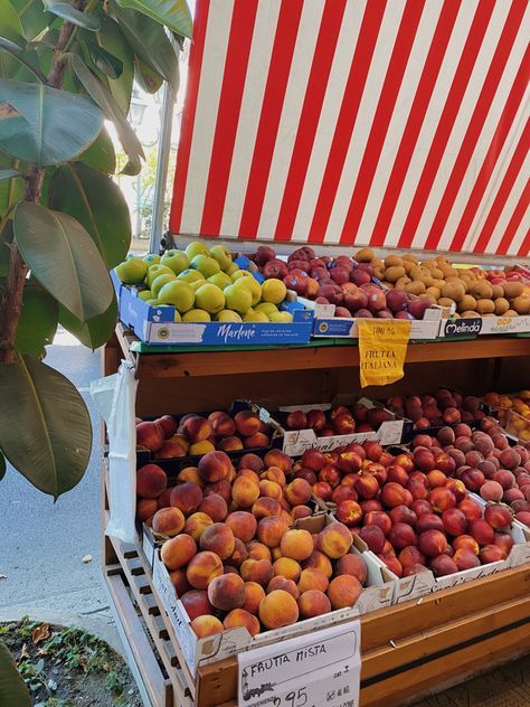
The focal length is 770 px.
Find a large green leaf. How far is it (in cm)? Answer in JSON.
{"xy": [63, 260], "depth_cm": 100.9}
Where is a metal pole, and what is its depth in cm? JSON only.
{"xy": [162, 165], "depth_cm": 187.4}
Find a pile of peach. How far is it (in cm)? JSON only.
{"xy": [246, 544], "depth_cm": 141.9}
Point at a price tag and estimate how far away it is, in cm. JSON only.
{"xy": [381, 350], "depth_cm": 165.0}
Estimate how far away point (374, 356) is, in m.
1.64
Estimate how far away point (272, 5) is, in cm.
180.8
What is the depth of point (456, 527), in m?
1.56
